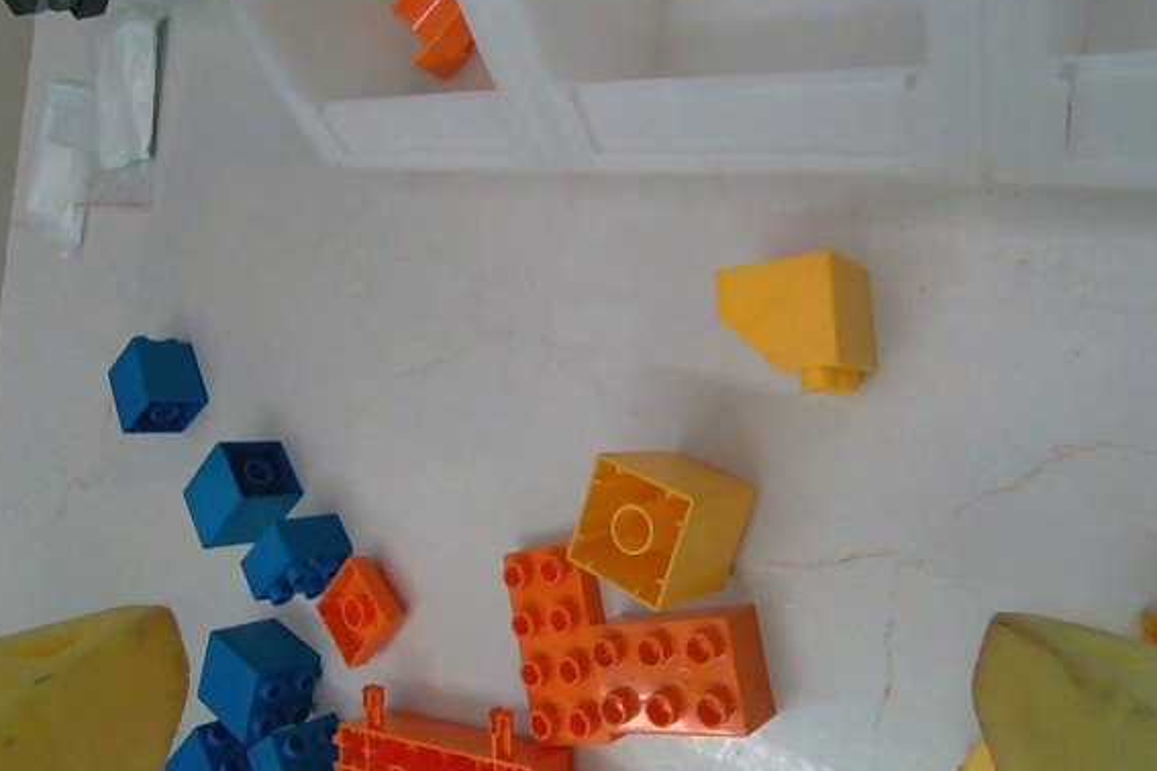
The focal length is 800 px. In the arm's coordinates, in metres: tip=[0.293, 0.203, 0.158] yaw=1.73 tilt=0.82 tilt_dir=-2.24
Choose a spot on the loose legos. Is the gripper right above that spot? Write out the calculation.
Loose legos: pixel (656, 670)
Spot straight below the gripper: (901, 537)
Error right in the image: about -0.064 m
Error up in the image: about -0.041 m
Image right, in the arm's axes = (cos(yaw), sin(yaw)) = (cos(1.73), sin(1.73)) = (-0.159, 0.987)
Image up, in the arm's axes = (-sin(yaw), cos(yaw)) = (-0.987, -0.159)
Move = error right * image right + error up * image up = -0.064 * (-0.159, 0.987) + (-0.041) * (-0.987, -0.159) = (0.051, -0.057) m
Target = tip + move = (0.293, 0.203) + (0.051, -0.057) = (0.344, 0.146) m
Length of the move = sqrt(0.051^2 + (-0.057)^2) = 0.076 m
Lined up (within 0.02 m)? 0.076 >= 0.02, so no
